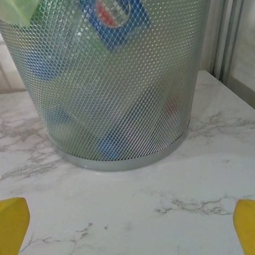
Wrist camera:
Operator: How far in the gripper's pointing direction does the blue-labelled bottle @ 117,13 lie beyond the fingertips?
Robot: 96 millimetres
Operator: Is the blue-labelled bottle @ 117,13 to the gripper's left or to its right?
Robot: left
